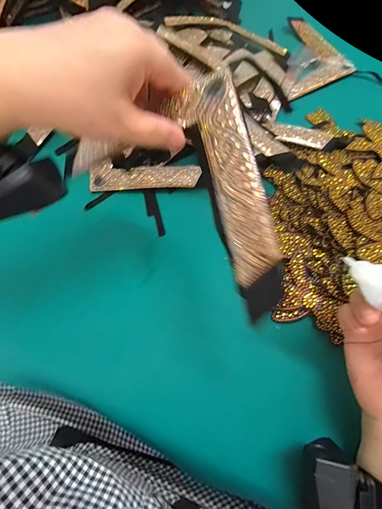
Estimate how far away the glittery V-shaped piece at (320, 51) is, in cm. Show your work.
Edge pixels: (294, 18), (294, 100)
Actual size ≈ 13.6 cm
Size in the image = 100 − 18 = 82 px
Focal length ≈ 270 px
Depth = focal length × actual size / size in the image = 270 × 13.6 / 82 = 44.8 cm
